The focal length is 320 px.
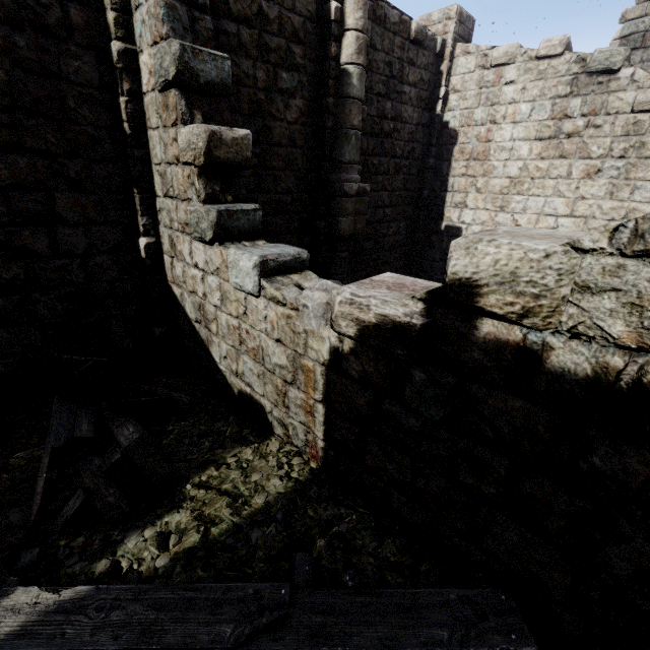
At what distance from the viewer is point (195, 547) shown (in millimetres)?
2975

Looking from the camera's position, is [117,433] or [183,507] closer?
[183,507]

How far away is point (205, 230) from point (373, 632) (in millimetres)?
4379

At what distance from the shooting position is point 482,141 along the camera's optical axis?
32.6 feet

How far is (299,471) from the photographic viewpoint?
12.6ft

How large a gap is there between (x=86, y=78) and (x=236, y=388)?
494 centimetres

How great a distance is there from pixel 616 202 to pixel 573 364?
30.5 feet

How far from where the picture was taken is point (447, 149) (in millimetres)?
10734

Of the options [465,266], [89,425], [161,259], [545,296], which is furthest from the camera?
[161,259]

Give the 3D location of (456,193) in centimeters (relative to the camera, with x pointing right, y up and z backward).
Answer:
(439, 439, -1084)

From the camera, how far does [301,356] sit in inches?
141

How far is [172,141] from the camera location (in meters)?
4.57

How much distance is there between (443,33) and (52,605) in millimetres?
14271

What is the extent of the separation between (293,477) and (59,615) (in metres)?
2.12

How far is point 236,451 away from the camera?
4160mm

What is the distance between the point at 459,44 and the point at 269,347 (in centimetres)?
1154

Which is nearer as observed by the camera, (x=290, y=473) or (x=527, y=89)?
(x=290, y=473)

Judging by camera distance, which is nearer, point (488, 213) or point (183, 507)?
point (183, 507)

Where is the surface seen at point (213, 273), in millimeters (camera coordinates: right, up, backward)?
(-1564, 721, -4570)

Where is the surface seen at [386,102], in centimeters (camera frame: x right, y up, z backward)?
(171, 619, -902)

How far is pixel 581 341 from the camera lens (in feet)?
5.86

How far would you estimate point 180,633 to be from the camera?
2.17 metres

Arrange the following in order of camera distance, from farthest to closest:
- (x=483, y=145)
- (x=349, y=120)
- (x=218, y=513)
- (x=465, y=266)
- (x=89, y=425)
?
(x=483, y=145), (x=349, y=120), (x=89, y=425), (x=218, y=513), (x=465, y=266)
